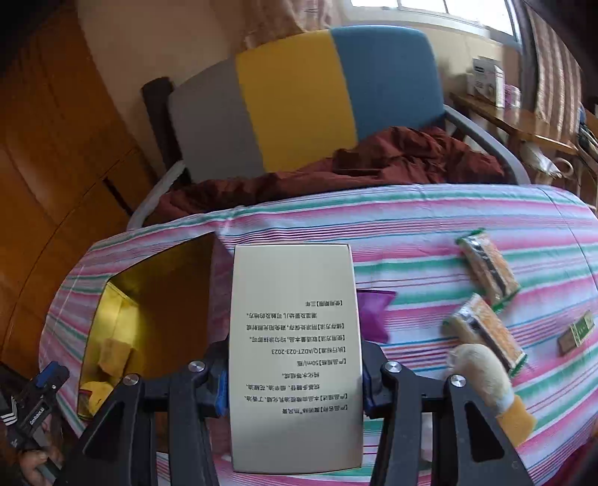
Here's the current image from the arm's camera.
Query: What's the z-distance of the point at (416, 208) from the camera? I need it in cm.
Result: The camera is 30.6cm from the point at (416, 208).
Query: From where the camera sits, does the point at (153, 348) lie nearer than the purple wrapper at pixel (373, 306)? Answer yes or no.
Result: no
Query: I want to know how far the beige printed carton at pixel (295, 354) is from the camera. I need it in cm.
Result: It's roughly 7.4cm from the lens.
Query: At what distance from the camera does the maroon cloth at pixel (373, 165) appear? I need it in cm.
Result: 43.8cm.
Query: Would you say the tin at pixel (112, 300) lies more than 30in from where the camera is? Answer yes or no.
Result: no
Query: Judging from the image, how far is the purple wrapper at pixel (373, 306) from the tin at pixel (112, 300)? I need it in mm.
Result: ~442mm
